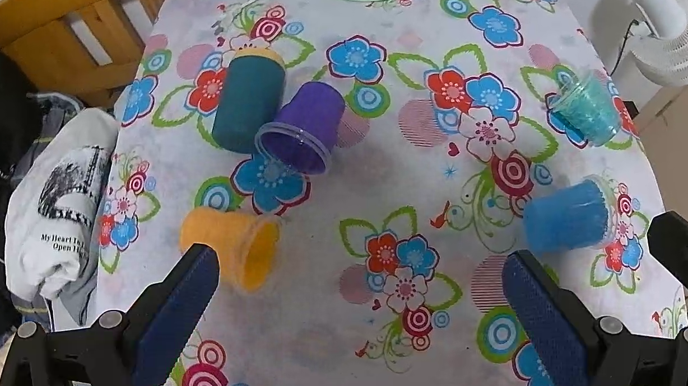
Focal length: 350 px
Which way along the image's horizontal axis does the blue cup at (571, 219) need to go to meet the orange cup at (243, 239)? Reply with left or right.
left
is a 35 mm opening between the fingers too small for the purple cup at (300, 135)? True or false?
true
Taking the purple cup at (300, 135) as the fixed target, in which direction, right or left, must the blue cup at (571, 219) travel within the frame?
left
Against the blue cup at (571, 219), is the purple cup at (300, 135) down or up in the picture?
up
